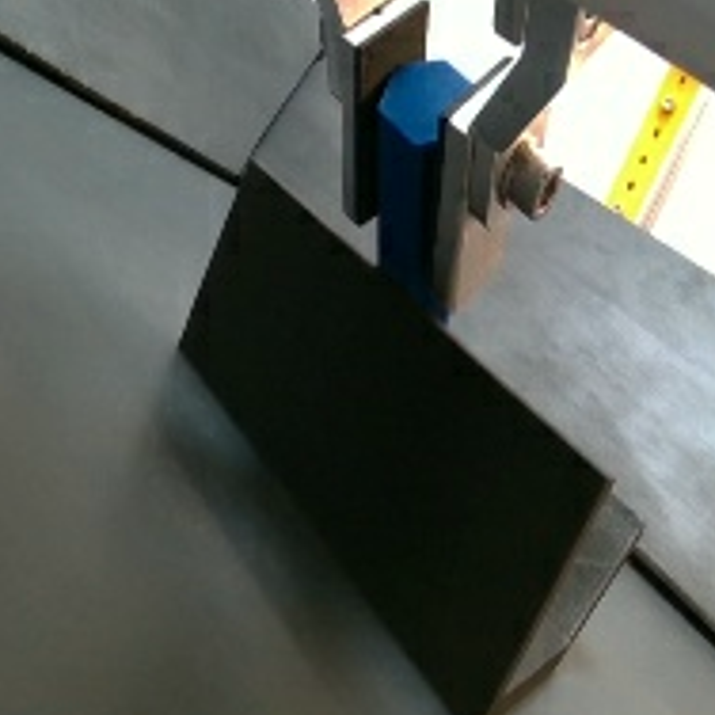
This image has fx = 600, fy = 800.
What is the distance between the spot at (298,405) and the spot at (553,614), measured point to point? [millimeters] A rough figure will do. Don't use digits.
Eighty-five millimetres
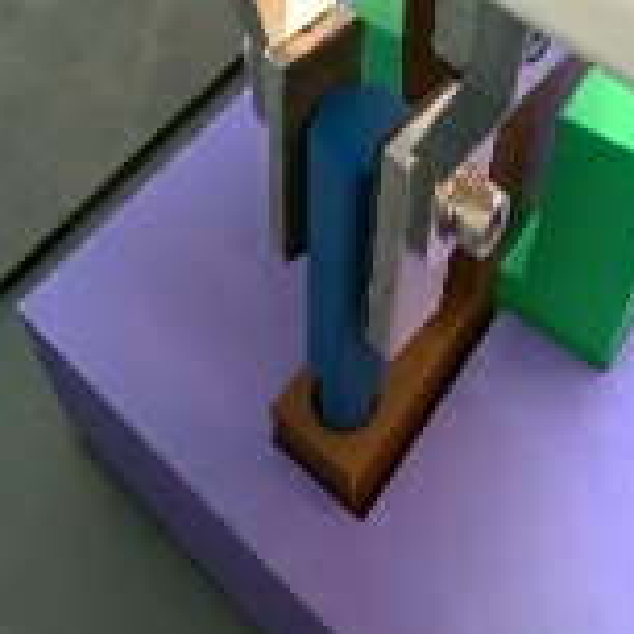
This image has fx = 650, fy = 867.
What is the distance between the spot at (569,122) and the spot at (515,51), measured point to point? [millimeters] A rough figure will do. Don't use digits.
Eighty-two millimetres
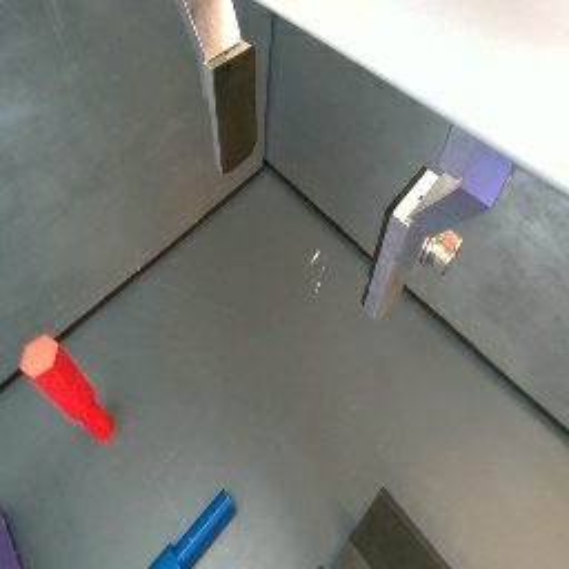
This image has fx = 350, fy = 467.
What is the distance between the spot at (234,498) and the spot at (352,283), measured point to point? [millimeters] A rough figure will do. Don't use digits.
One hundred ninety-one millimetres
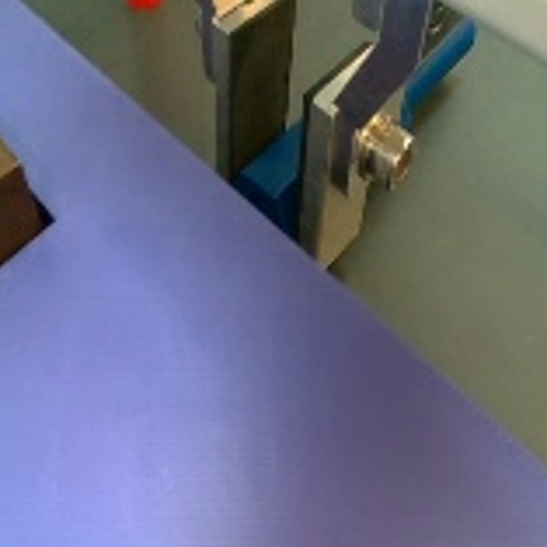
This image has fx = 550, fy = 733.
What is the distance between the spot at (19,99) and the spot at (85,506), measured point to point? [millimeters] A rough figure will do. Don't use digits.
Sixty-five millimetres
